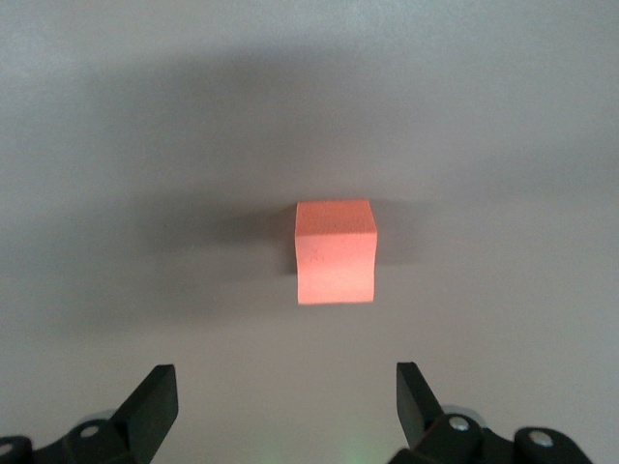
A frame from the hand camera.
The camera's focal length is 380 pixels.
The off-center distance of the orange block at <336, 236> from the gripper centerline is 2.9 cm right.
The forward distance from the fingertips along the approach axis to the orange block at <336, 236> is 11.0 cm.
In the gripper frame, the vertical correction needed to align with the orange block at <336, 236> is 4.5 cm up.
